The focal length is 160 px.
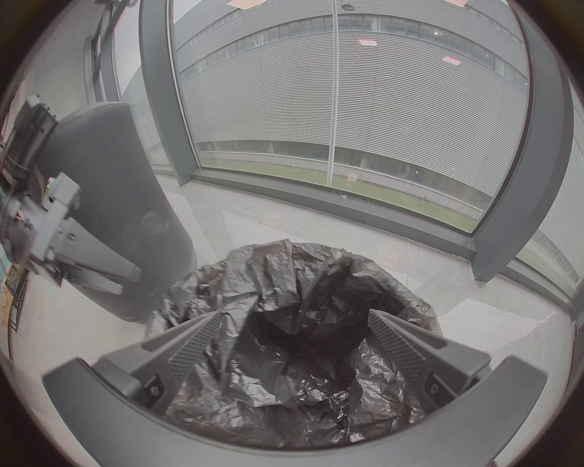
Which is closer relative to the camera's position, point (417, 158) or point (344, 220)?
point (417, 158)

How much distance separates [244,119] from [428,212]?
0.772 metres

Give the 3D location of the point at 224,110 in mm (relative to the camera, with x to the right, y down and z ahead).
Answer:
(-285, -531, 541)

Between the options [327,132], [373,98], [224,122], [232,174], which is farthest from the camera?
[232,174]

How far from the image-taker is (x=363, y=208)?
499 millimetres

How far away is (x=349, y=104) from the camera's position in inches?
13.98

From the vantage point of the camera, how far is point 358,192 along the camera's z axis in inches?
21.09

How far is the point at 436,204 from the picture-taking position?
0.404m

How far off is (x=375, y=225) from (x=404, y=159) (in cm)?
22.7

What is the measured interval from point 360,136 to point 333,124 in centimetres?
9.2

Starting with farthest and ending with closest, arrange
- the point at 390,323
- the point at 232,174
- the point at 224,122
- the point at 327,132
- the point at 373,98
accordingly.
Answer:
the point at 232,174, the point at 224,122, the point at 327,132, the point at 373,98, the point at 390,323

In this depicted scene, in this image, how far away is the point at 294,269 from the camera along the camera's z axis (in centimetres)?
13.2

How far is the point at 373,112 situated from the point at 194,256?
645 mm

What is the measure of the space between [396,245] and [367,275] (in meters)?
0.409

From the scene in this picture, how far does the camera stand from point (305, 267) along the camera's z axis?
134mm

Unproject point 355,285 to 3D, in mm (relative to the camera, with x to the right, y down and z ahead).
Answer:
(57, 45, 131)

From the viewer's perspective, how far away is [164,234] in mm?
272

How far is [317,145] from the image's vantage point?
491 mm

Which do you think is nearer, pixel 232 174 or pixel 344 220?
pixel 344 220

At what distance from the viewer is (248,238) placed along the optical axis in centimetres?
49.0

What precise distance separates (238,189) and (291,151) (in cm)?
31.5

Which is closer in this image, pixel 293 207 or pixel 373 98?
pixel 373 98

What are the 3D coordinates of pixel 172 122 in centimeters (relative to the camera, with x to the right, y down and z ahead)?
(-64.0, -60.0, 61.1)
